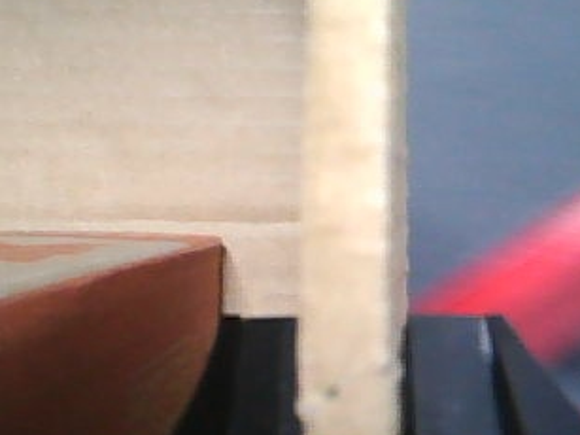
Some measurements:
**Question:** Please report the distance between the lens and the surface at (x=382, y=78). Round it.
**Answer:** Depth: 8 cm.

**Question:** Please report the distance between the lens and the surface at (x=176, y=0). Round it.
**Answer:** Depth: 27 cm.

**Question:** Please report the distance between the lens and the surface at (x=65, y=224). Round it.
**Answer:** Depth: 26 cm.

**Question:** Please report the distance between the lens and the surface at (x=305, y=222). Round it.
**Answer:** Depth: 8 cm.

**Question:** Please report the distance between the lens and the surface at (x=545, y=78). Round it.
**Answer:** Depth: 67 cm.

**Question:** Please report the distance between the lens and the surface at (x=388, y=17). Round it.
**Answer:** Depth: 8 cm.

